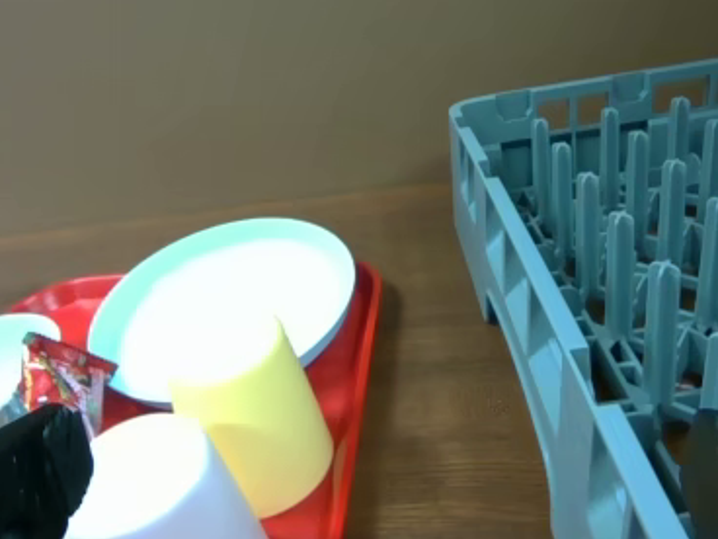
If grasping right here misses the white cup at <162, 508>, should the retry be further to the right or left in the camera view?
left

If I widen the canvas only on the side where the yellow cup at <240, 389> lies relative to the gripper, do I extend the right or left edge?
left

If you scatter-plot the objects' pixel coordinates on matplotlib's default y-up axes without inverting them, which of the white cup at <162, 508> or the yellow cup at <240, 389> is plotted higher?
the white cup

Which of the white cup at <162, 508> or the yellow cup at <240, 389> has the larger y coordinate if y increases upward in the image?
the yellow cup

